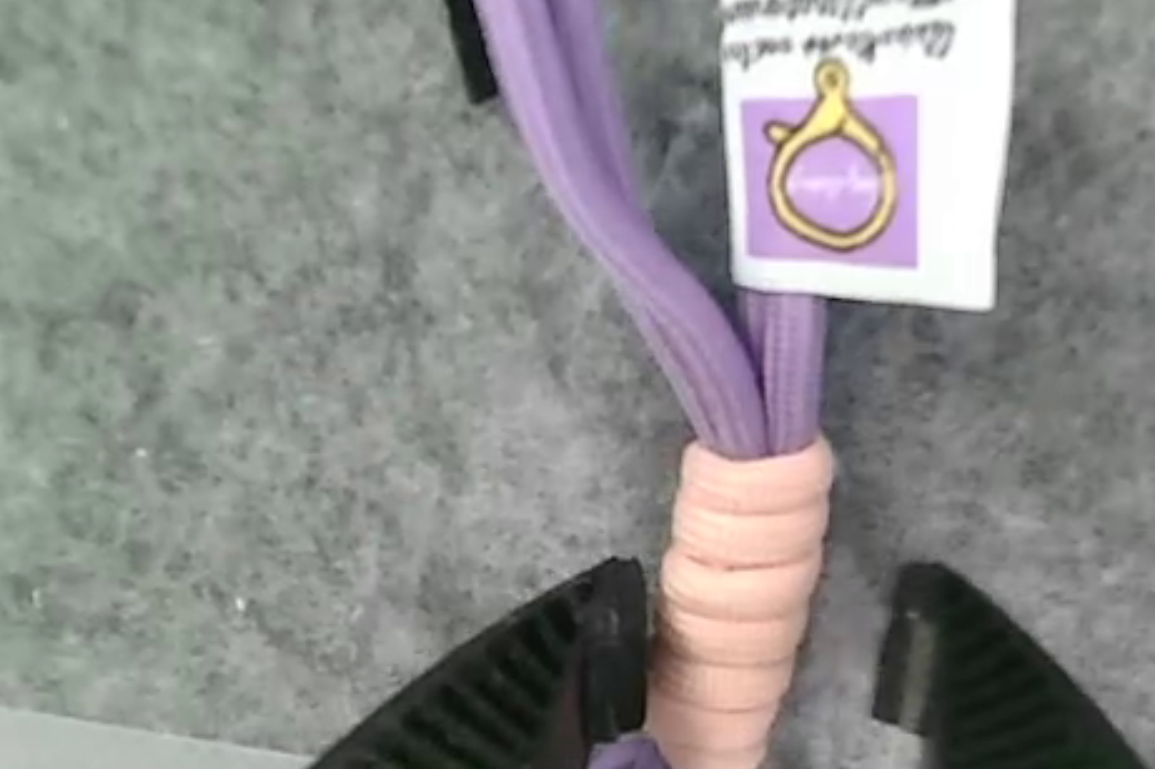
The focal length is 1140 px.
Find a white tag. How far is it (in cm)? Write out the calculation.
Pixel: (865, 56)
Endpoints: (725, 121), (1008, 121)
Size in pixels = 1008 - 725 = 283 px
Real size ~ 2.6 cm
Depth = focal length * real size / size in pixels = 1140 * 2.6 / 283 = 10.5 cm
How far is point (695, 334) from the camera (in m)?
0.11
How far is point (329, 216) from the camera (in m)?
0.12
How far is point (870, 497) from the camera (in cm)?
13.2
